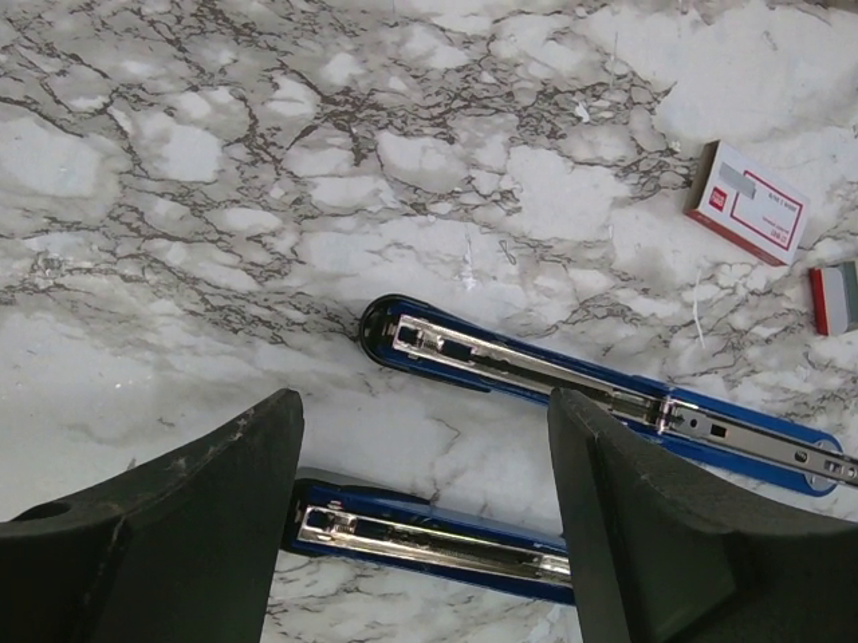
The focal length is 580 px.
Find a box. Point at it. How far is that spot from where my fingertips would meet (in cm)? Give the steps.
Where the fingertips would meet: pixel (427, 401), depth ≈ 14.9 cm
Box: pixel (744, 201), depth ≈ 29.4 cm
Ahead = object depth - fingertip depth = 29.4 - 14.9 = 14.5 cm
Right of the fingertips ≈ 15.4 cm
Down from the fingertips ≈ -8.3 cm
Straight-line distance = √(ahead² + right² + down²) = √(14.5² + 15.4² + (-8.3)²) = 22.7 cm
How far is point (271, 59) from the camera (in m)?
0.224
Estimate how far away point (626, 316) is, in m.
0.283
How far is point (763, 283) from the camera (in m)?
0.313
